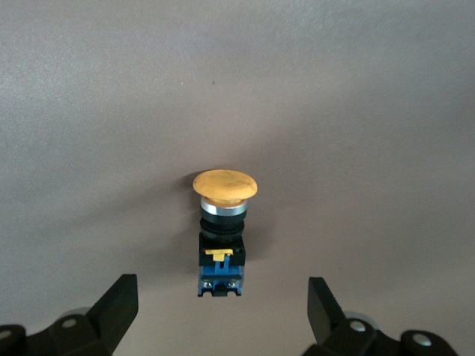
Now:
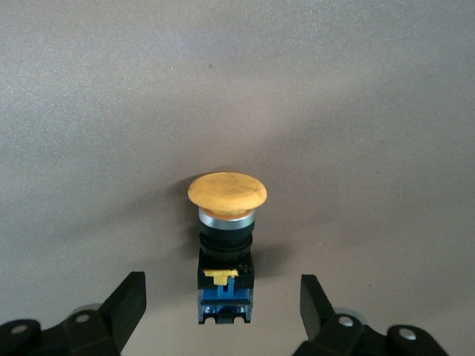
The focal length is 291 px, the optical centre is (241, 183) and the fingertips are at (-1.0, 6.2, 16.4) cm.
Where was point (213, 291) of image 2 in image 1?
[211, 267]
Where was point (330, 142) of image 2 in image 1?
[308, 146]
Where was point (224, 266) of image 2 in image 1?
[221, 246]
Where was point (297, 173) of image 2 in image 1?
[282, 171]
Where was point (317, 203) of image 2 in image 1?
[297, 196]
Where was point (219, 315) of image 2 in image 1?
[216, 288]
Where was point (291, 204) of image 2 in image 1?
[276, 197]
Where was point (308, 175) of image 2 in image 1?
[290, 173]
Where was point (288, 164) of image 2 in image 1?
[274, 164]
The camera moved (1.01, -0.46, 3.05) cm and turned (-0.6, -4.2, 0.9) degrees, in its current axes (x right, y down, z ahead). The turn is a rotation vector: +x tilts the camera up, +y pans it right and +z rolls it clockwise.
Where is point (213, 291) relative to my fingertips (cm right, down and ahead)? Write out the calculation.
In image 1: (211, 267)
Lens distortion: small
Corrected for the turn = (211, 267) rotated by (0.6, 4.2, -0.9) degrees = (234, 264)
Parallax in y = 264 − 291 = -27 px
Pixels from centre = 264 − 183 = 81 px
Depth = (focal length × move down − pixels from centre × move ahead) ÷ parallax = (291 × (-0.46) − 81 × 3.05) ÷ (-27) = (-133.86 − 247.05) ÷ (-27) = -380.91 ÷ (-27) = 14.1 cm
Right of the camera = (x − centre x) × depth ÷ focal length = (213 − 241) × 14.1 ÷ 291 = -1.4 cm
Down from the camera = (y − centre y) × depth ÷ focal length = (291 − 183) × 14.1 ÷ 291 = 5.2 cm
From the fingertips = (right, down, depth) − fingertips = (-1.4, 5.2, 14.1) − (-1.0, 6.2, 16.4) = (-0.4, -1.0, -2.3) cm
Is that point where the fingertips would close? maybe
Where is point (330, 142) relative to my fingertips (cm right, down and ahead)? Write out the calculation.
In image 1: (308, 146)
Lens distortion: small
Corrected for the turn = (308, 146) rotated by (0.6, 4.2, -0.9) degrees = (330, 141)
Parallax in y = 141 − 142 = -1 px, too small to triangulate
Depth ≈ 15.6 cm
Right of the camera = (x − centre x) × depth ÷ focal length = (330 − 241) × 15.6 ÷ 291 = 4.8 cm
Down from the camera = (y − centre y) × depth ÷ focal length = (142 − 183) × 15.6 ÷ 291 = -2.2 cm
From the fingertips = (right, down, depth) − fingertips = (4.8, -2.2, 15.6) − (-1.0, 6.2, 16.4) = (5.8, -8.4, -0.8) cm
Is that point where the fingertips would close? no
